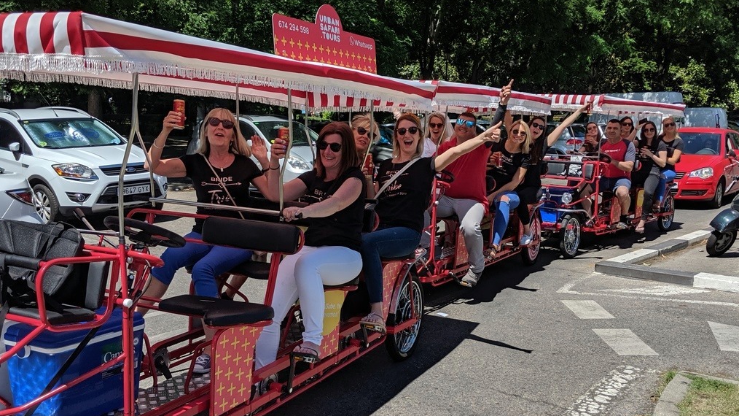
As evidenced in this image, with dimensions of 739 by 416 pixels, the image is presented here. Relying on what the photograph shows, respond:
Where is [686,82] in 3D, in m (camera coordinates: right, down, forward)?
(14.32, -5.68, 32.36)

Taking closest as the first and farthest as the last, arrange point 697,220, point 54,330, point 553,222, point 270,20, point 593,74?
1. point 54,330
2. point 553,222
3. point 697,220
4. point 270,20
5. point 593,74

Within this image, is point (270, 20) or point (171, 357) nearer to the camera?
point (171, 357)

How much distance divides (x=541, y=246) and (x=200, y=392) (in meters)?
8.06

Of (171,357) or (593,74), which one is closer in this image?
(171,357)

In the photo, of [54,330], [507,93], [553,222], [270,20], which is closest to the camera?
[54,330]

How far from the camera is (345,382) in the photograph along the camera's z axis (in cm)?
553

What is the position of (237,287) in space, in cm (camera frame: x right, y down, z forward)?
(-103, 62, 563)

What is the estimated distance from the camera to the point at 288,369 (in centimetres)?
483

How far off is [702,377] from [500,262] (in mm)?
4597

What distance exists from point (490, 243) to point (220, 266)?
4468mm

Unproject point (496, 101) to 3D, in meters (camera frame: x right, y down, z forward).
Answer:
(1.44, -1.20, 8.10)

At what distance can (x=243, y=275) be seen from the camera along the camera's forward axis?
17.2ft

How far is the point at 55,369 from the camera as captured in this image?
11.5ft

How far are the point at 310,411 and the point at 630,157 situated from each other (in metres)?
7.77

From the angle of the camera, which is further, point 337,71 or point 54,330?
point 337,71

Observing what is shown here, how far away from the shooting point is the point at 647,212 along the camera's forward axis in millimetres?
11846

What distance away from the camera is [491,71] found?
27203mm

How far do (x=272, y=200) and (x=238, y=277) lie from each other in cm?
74

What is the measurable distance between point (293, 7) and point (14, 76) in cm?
1460

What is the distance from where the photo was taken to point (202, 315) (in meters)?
4.03

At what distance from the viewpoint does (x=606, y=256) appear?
34.3ft

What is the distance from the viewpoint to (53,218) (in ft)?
37.1
